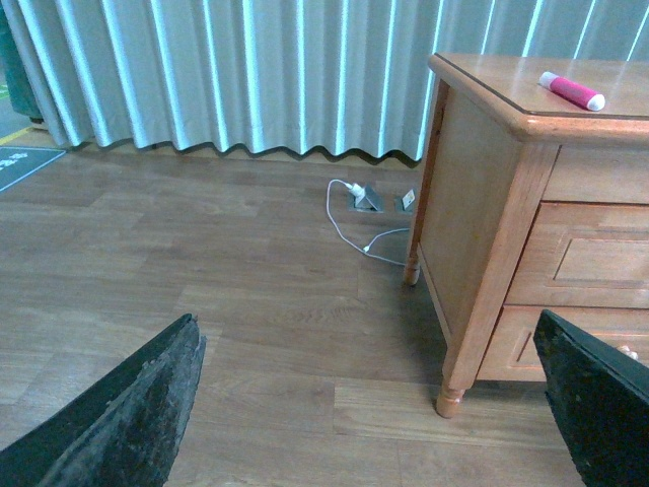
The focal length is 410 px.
Q: If you counted objects on each side of the photo's vertical midline, which side's count, right or left, would leave out the wooden nightstand at (530, 223)?
A: left
Q: If I push the pink marker at (584, 96) from its right side, will it move toward the centre or away from the centre of the photo?
A: toward the centre
